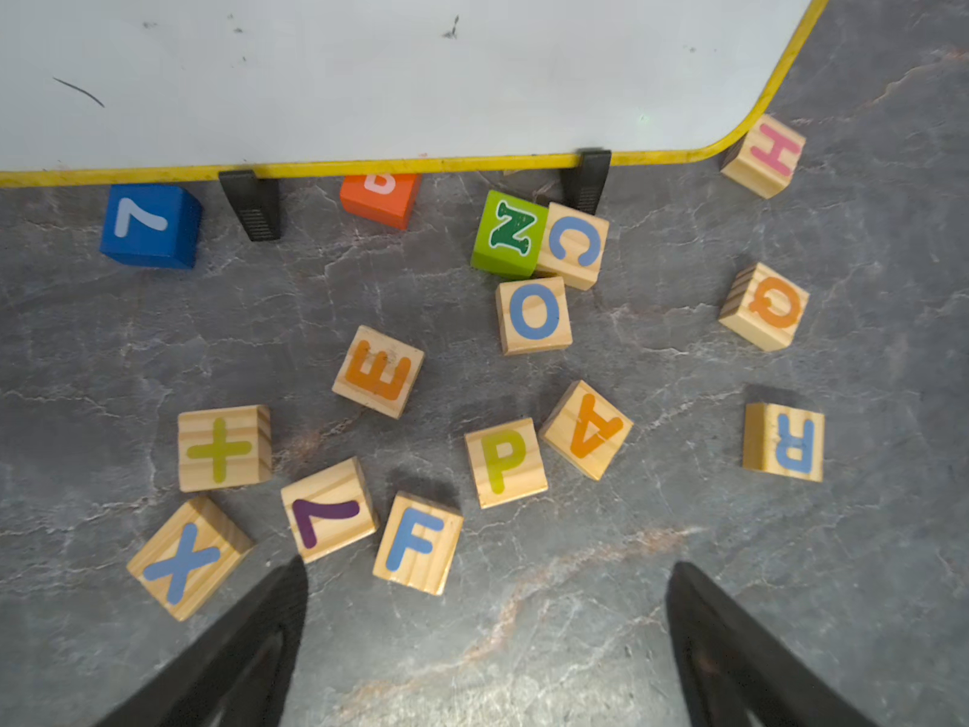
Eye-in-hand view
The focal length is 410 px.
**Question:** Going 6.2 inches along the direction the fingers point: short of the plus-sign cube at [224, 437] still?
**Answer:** no

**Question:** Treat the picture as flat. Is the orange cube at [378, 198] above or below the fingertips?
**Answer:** In the picture, the orange cube at [378, 198] is above the fingertips.

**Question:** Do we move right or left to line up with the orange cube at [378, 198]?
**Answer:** Left.

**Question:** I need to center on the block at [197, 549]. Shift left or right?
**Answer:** Left, as far as I can tell.

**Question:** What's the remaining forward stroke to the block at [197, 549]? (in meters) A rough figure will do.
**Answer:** Something like 0.05 meters.

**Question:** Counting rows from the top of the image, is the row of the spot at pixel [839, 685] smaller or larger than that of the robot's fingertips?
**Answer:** The row number is larger for the spot at pixel [839, 685].

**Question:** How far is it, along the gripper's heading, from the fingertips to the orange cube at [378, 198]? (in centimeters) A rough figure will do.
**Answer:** 13 centimeters more.

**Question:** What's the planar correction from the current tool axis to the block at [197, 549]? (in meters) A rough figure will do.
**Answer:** The gripper should go 0.11 meters left and 0.04 meters down.

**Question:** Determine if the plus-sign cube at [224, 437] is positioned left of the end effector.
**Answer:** yes

